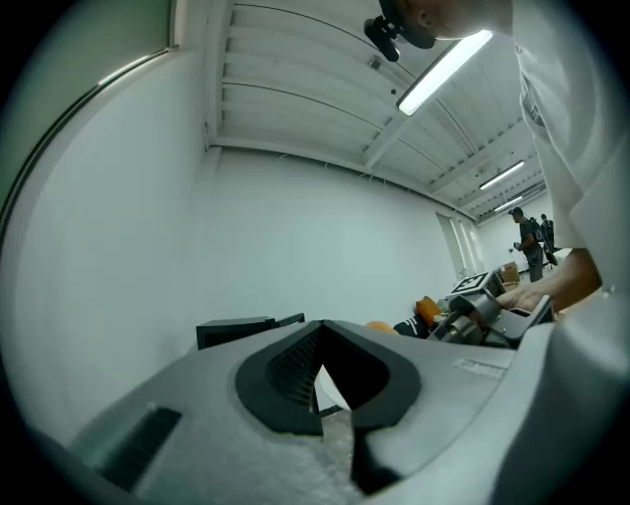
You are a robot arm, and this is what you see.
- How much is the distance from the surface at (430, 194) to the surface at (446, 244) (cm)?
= 104
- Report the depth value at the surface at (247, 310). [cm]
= 101
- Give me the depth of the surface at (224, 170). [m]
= 1.26
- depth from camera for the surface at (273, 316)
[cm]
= 107
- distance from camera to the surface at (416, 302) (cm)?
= 159
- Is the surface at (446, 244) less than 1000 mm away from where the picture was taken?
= no
